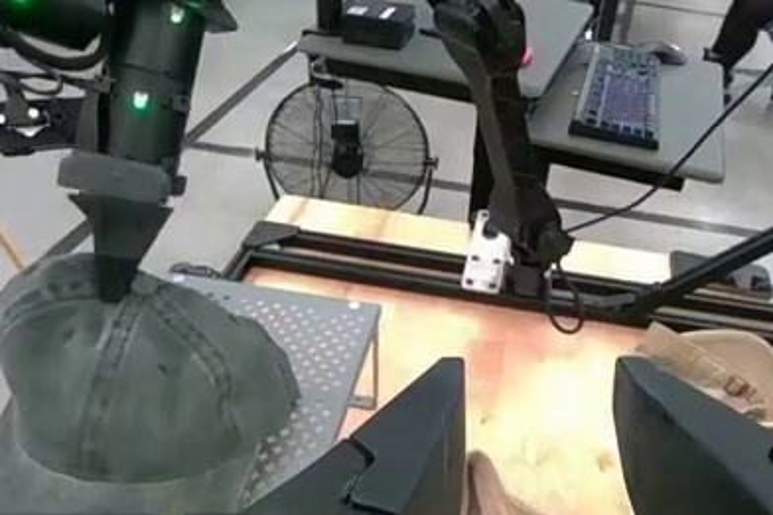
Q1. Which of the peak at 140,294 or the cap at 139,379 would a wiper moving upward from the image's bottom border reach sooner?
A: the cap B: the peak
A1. A

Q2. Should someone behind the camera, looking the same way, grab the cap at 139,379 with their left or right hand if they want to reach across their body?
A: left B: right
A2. B

